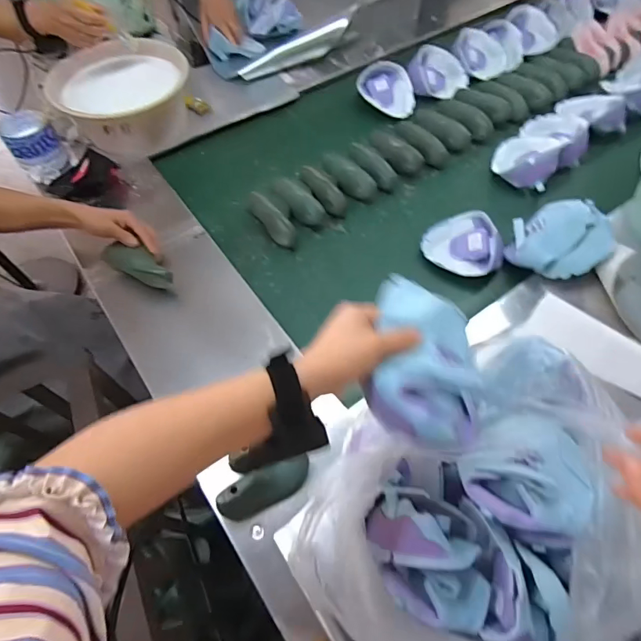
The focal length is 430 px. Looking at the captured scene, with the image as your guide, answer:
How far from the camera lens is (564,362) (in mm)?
575

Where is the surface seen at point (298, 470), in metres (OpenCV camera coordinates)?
(-0.031, 0.216, 0.622)

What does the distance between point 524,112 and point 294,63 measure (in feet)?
2.05

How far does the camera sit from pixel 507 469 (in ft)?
1.59

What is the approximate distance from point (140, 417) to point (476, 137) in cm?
103.2

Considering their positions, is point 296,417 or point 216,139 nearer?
point 296,417

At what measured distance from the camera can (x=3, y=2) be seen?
3.238 feet

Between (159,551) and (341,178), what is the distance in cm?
93.9

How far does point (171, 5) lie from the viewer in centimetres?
124.3

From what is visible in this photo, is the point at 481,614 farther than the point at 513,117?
No

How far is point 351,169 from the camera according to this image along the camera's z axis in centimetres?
98.0

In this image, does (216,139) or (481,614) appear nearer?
(481,614)

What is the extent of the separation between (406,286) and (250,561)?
43.4 centimetres

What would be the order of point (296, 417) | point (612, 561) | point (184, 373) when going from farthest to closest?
point (184, 373)
point (612, 561)
point (296, 417)

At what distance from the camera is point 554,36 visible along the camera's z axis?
1257mm

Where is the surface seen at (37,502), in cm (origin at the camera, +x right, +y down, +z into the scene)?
(-16.7, 10.8, 26.0)

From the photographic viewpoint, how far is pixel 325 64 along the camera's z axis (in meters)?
1.23

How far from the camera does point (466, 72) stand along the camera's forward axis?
1.19m

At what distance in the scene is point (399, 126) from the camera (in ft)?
3.57

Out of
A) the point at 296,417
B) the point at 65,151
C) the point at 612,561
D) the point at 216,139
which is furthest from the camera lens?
the point at 216,139

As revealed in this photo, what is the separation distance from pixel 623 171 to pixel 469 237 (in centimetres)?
41.1

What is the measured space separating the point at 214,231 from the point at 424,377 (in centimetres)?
70.7

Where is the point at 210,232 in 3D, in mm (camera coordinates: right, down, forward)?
(-234, -190, 935)
